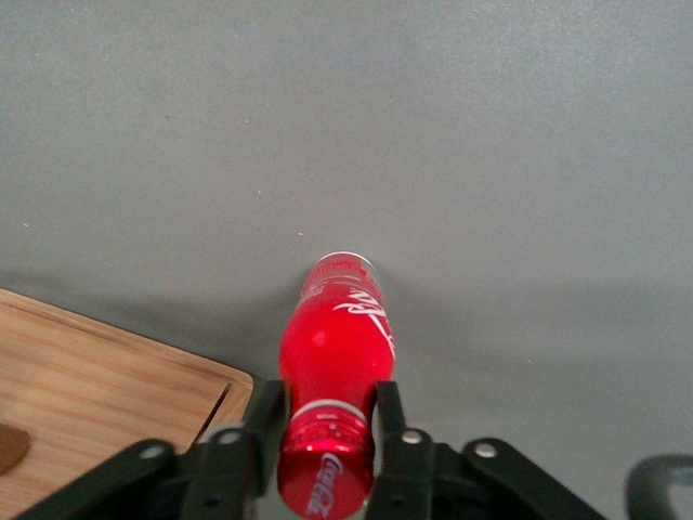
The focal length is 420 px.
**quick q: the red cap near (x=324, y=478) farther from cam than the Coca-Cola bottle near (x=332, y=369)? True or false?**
false

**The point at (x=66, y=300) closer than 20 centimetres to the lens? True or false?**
false

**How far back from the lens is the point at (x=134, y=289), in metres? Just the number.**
0.296

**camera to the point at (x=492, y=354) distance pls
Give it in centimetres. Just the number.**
31.5

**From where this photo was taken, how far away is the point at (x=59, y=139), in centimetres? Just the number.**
27.0

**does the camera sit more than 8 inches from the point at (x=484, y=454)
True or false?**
false

